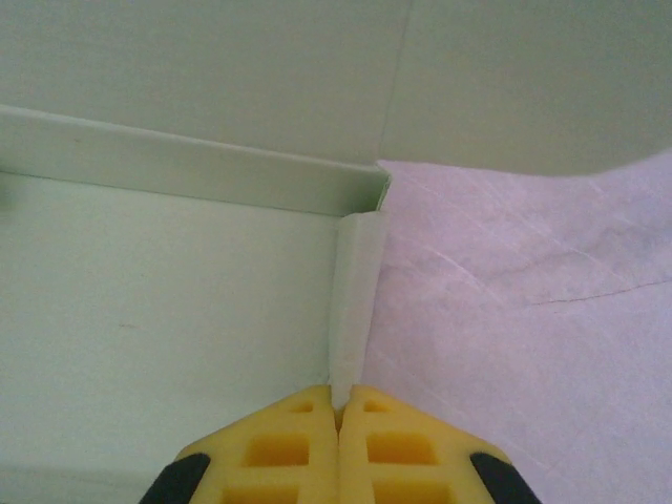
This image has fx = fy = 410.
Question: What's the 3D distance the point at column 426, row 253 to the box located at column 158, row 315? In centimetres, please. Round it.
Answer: It's about 8 cm.

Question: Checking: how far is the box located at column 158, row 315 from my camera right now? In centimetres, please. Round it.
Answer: Somewhere near 12 cm.

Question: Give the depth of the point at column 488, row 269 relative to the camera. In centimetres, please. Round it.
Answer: It's roughly 12 cm from the lens.

